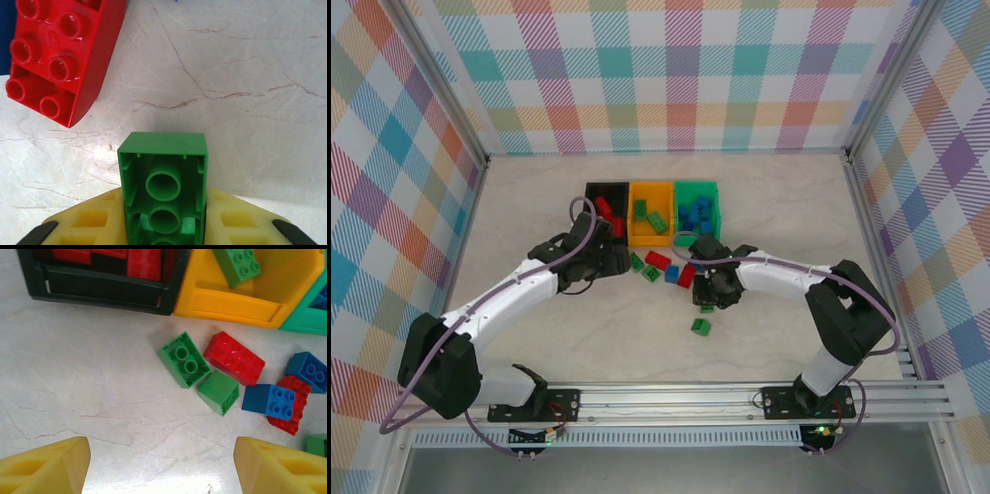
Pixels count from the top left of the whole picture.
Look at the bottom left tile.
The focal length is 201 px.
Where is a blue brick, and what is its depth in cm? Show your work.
Pixel: (269, 401)
Edges: (266, 415), (273, 384)
Size in the image = sqrt((273 - 266)^2 + (415 - 384)^2) = 32 px
True size: about 3.3 cm
Depth = focal length * true size / size in the image = 201 * 3.3 / 32 = 20.7 cm
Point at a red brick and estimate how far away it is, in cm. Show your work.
Pixel: (234, 358)
Edges: (209, 342), (259, 375)
Size in the image = sqrt((259 - 209)^2 + (375 - 342)^2) = 60 px
True size: about 6.4 cm
Depth = focal length * true size / size in the image = 201 * 6.4 / 60 = 21.4 cm
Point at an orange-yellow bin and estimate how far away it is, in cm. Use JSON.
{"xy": [245, 302], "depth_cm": 19.1}
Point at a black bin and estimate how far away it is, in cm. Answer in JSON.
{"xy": [102, 287], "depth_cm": 16.2}
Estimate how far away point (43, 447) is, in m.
0.08
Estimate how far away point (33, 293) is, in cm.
15.5
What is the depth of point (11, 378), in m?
0.18
